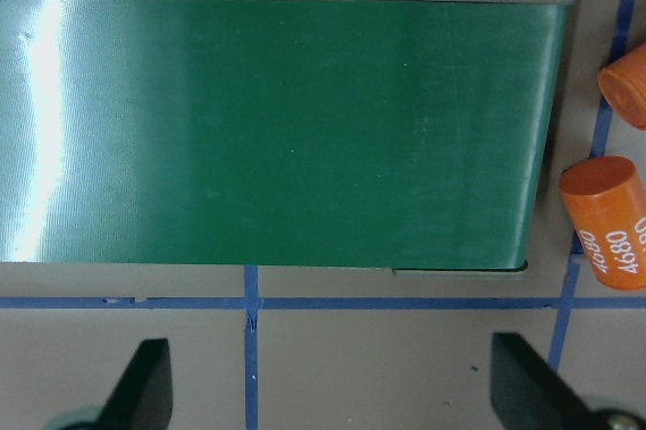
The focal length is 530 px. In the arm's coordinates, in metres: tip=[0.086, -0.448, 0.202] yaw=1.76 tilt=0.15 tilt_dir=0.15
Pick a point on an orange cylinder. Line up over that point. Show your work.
Orange cylinder: at (602, 192)
Spot straight below the gripper: (310, 196)
Offset right in the image ≈ 0.182 m
Offset up in the image ≈ -0.013 m
Image right, in the arm's axes = (cos(yaw), sin(yaw)) = (cos(1.76), sin(1.76)) = (-0.188, 0.982)
Image up, in the arm's axes = (-sin(yaw), cos(yaw)) = (-0.982, -0.188)
Move = offset right · image right + offset up · image up = 0.182 · (-0.188, 0.982) + (-0.013) · (-0.982, -0.188) = (-0.021, 0.181) m
Target = tip + move = (0.086, -0.448) + (-0.021, 0.181) = (0.065, -0.267) m
Distance to move = √((-0.021)² + 0.181²) = 0.182 m
Lined up before the move (within 0.02 m)? 0.182 ≥ 0.02, so no
